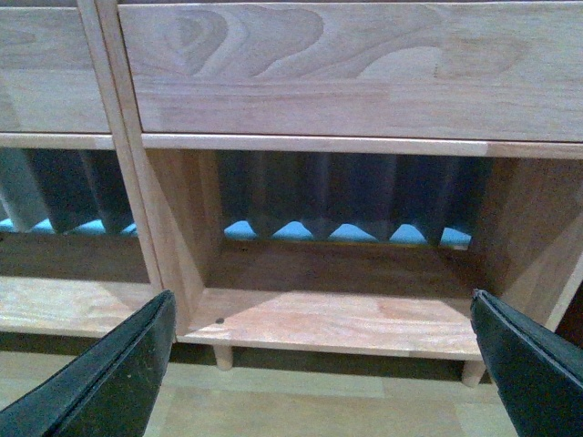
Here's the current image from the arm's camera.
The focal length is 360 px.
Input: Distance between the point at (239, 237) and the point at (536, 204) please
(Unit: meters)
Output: The distance is about 0.597 m.
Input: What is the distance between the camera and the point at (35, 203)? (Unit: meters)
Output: About 0.850 m from the camera.
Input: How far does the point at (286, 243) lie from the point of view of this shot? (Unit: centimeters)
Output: The depth is 87.1 cm.
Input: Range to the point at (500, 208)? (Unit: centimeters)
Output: About 67.6 cm.
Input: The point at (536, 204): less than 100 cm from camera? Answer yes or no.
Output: Yes.
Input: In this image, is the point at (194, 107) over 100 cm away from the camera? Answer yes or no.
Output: No.
